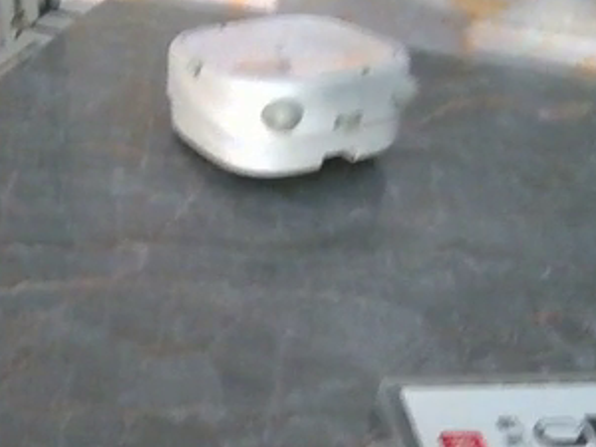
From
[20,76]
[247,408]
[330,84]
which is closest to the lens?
[247,408]

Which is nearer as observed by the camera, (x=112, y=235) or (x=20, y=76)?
(x=112, y=235)

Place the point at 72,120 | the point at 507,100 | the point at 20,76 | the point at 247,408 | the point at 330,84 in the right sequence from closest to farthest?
the point at 247,408 < the point at 330,84 < the point at 72,120 < the point at 20,76 < the point at 507,100

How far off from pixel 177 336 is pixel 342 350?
0.175 ft

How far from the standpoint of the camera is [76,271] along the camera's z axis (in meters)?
0.271

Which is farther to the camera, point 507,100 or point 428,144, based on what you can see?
point 507,100

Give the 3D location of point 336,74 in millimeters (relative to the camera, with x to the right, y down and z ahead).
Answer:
(14, -57, 309)

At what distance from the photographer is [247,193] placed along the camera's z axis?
1.068 feet

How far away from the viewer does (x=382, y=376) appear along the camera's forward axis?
25.0 cm

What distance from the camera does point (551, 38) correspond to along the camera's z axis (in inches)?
18.98

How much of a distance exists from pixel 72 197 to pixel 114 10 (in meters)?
0.210

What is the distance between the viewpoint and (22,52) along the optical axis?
452 mm

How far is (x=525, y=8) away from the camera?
0.477m

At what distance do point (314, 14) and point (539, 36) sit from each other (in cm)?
13.2

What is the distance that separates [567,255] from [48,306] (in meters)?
0.196

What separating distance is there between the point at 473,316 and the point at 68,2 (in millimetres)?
375

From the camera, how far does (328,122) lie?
1.028 feet

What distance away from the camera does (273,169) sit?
31.6 cm

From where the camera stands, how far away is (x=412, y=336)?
0.876 feet

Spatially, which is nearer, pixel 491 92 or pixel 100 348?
pixel 100 348

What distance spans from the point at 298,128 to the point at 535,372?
122 mm

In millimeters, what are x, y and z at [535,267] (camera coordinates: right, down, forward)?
(87, 17, 308)

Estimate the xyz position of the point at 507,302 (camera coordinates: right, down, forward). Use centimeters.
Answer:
(7.2, 2.8, 28.9)
